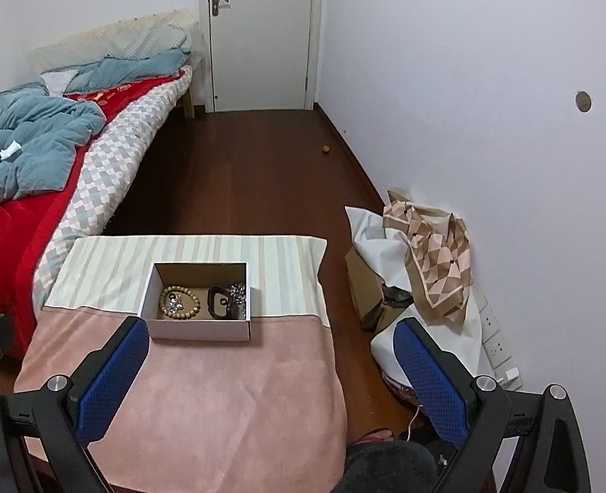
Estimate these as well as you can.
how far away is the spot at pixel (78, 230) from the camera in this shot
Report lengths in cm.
60.3

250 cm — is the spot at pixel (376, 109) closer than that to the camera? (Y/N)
Y

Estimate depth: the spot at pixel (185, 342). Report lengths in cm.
46.8

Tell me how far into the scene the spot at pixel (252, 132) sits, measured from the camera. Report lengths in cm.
204.7

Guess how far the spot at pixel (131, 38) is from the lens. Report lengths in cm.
154.9

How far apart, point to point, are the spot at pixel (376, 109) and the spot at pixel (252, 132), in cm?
102.2

